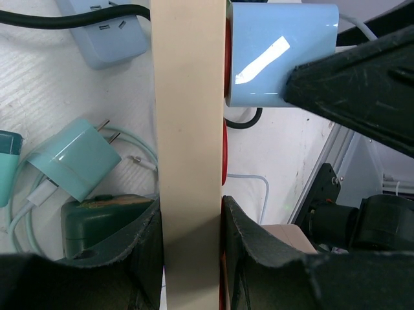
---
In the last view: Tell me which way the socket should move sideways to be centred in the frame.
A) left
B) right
B) right
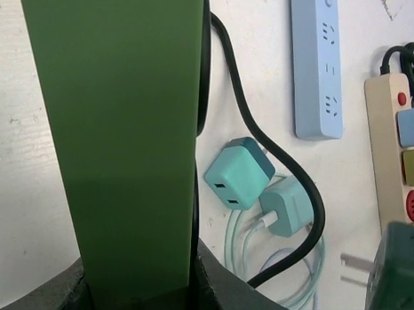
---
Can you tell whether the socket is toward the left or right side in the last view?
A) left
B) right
B) right
